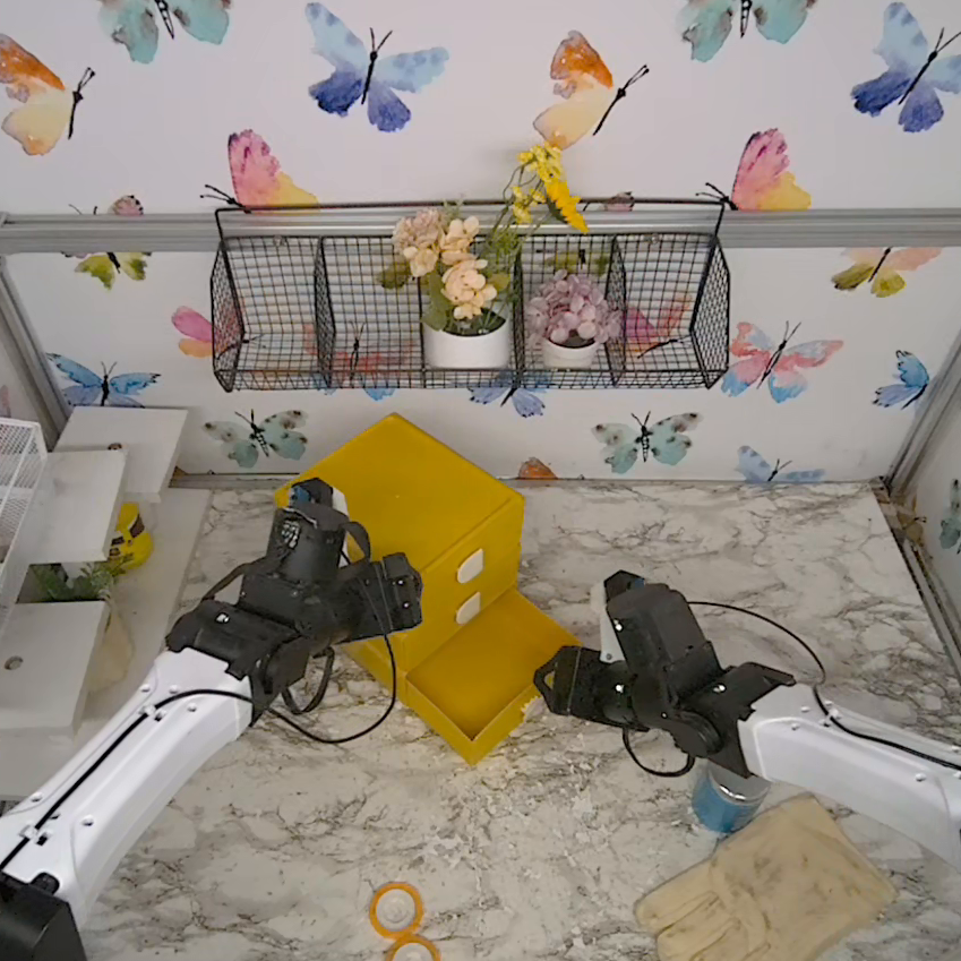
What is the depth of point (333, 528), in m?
0.639
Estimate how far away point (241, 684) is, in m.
0.556
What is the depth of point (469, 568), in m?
0.886
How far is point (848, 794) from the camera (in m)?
0.559
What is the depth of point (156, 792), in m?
0.505
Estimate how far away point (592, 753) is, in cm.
97.0
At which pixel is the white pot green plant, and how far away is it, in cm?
(44, 583), 96.6 cm
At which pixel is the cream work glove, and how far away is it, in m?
(735, 918), 0.847 m
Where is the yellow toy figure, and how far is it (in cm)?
(131, 540), 107.9 cm
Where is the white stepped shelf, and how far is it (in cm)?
(103, 585), 95.8 cm
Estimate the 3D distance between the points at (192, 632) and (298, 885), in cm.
40.8
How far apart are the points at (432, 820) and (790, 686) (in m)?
0.434
